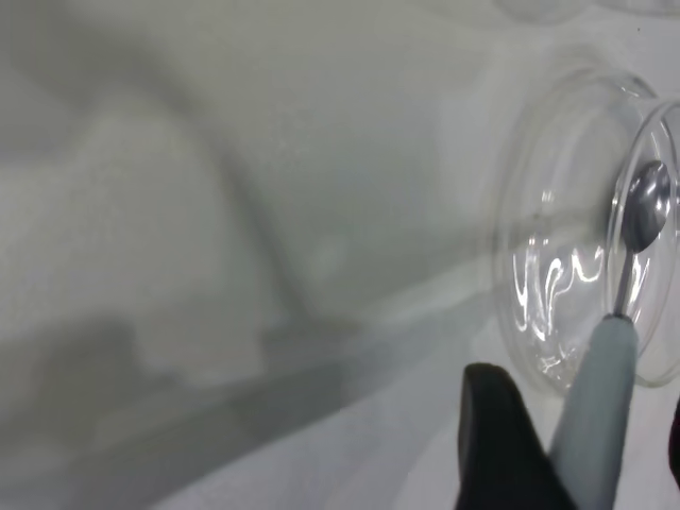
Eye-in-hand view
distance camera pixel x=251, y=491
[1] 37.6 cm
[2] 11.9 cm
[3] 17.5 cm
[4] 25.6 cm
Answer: [2]
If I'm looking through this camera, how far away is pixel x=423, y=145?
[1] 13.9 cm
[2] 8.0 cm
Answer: [1]
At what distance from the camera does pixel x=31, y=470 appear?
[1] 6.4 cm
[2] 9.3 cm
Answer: [2]
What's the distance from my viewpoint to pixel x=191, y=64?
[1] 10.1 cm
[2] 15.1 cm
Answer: [1]
